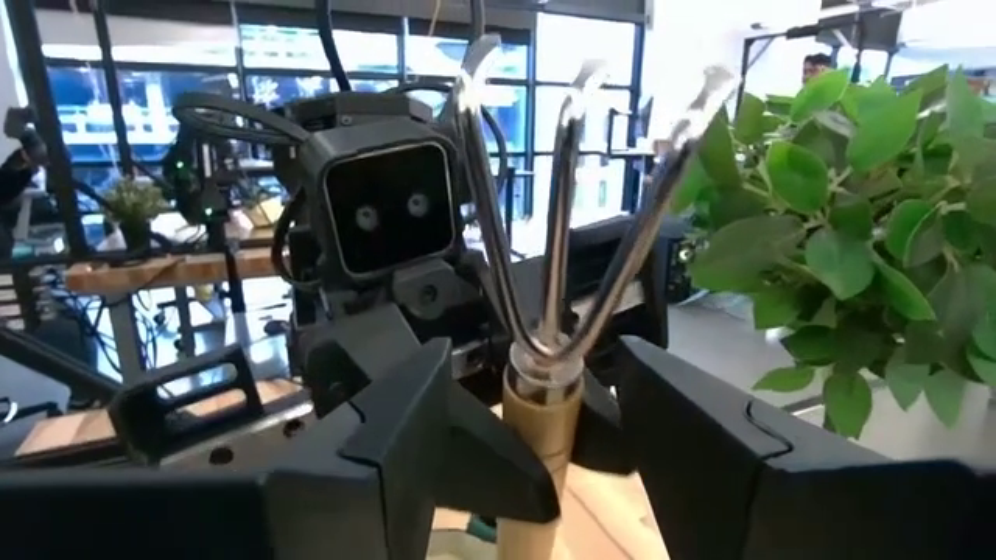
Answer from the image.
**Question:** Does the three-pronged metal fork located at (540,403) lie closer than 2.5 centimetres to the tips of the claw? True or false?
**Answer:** true

